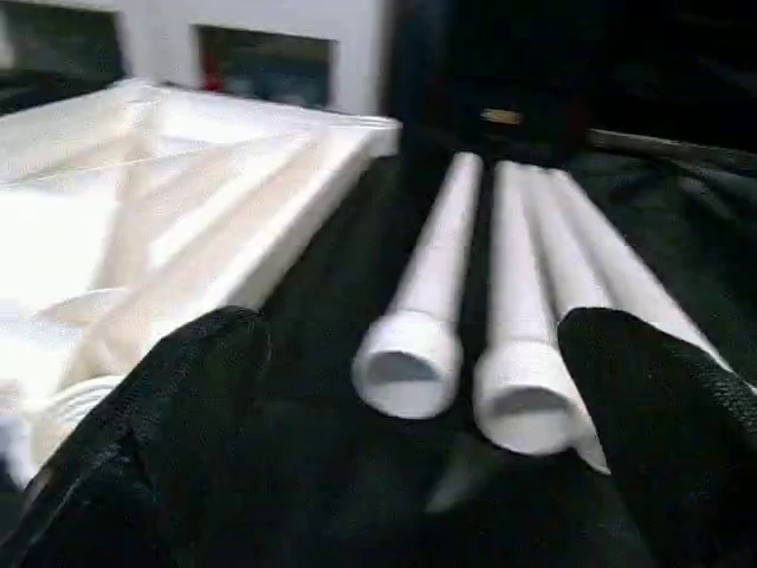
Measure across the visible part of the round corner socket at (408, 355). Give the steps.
Physical size: about 5.8 cm
Opposite edges: (399, 417), (415, 313)
Apparent size = sqrt((415 - 399)^2 + (417 - 313)^2) = 105 px
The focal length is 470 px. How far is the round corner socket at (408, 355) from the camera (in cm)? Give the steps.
Depth = focal length * physical size / apparent size = 470 * 5.8 / 105 = 26.0 cm
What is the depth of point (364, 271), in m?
0.364
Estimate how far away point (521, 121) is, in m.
0.787
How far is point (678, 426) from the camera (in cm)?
6.9
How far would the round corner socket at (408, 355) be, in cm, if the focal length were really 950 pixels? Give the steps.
Depth = focal length * physical size / apparent size = 950 * 5.8 / 105 = 52.5 cm
